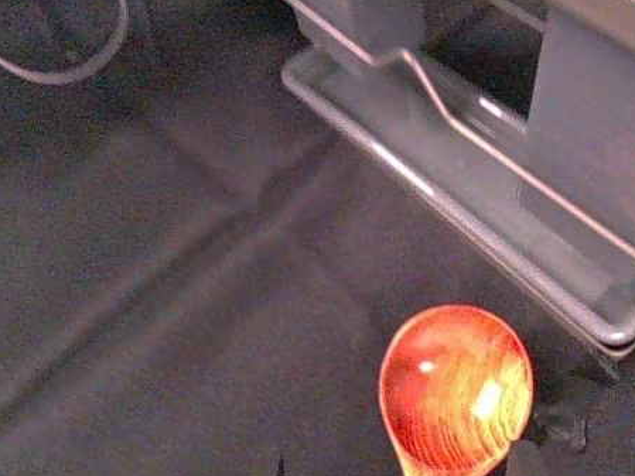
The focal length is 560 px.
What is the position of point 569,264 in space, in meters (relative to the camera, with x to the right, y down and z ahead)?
(0.113, 0.012, 0.242)

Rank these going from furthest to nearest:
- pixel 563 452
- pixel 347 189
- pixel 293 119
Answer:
pixel 293 119 > pixel 347 189 > pixel 563 452

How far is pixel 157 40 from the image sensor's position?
388 millimetres

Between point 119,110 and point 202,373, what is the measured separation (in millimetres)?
187

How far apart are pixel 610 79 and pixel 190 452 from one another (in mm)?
219

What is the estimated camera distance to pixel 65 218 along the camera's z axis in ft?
1.07

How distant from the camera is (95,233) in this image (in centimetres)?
31.8

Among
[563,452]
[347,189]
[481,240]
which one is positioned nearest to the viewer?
[563,452]

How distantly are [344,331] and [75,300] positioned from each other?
144 millimetres

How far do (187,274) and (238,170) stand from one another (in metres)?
0.07

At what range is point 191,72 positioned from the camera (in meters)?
0.37

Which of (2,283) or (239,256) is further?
(2,283)

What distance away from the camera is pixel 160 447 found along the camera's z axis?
0.827ft

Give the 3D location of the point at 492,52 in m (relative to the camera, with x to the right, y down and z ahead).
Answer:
(0.105, -0.111, 0.331)

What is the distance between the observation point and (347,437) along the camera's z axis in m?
0.24

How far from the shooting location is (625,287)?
0.741 ft

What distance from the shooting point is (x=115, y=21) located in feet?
1.33

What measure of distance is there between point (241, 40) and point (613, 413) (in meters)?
0.31

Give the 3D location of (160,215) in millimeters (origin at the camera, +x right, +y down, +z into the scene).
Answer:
(-86, -12, 315)

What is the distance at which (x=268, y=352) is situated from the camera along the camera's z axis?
26.3cm

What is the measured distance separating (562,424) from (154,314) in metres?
0.20

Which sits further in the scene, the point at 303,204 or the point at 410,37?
the point at 303,204
